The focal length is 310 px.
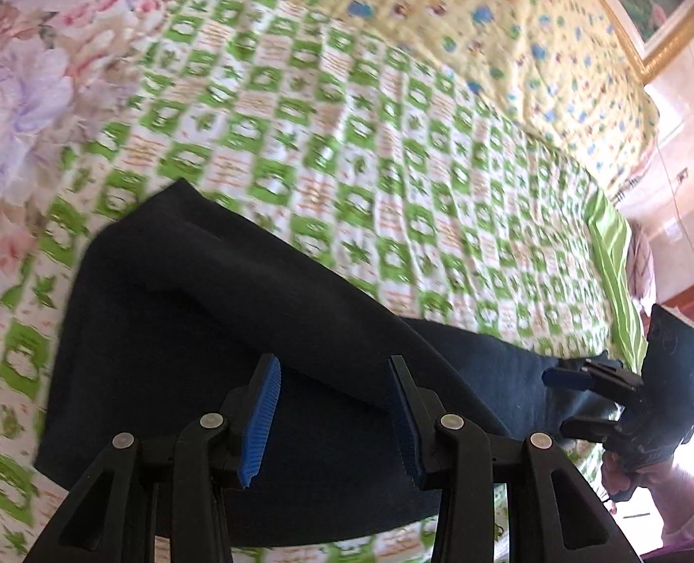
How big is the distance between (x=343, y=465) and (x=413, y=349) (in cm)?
8.9

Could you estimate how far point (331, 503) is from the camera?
16.0 centimetres

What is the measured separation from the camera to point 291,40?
11.28 inches

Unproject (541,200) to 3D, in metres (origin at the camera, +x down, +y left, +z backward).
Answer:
(-0.151, -0.367, -0.483)

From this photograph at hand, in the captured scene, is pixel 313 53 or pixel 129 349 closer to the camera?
pixel 129 349

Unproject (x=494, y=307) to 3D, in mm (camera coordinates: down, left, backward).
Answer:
(30, -168, -321)

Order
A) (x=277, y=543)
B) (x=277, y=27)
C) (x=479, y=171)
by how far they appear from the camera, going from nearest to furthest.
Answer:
(x=277, y=543) → (x=277, y=27) → (x=479, y=171)

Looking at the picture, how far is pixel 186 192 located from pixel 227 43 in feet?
0.765

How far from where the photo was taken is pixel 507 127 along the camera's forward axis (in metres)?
0.441

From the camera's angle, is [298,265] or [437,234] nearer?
[298,265]

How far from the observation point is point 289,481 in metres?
0.158

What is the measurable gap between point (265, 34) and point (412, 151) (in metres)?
0.239

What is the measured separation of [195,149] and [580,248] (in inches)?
26.90

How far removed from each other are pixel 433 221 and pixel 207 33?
34.8cm

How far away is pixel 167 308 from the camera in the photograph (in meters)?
0.161

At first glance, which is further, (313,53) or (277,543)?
(313,53)

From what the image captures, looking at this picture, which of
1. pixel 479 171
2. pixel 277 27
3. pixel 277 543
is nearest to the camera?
pixel 277 543

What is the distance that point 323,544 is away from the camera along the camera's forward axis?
0.506 feet

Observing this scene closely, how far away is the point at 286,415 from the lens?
0.176 meters

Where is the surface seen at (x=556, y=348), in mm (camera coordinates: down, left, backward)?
(94, -298, -356)

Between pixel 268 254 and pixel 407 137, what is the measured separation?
0.259m

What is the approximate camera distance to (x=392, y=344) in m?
0.187

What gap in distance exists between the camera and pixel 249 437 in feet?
0.245
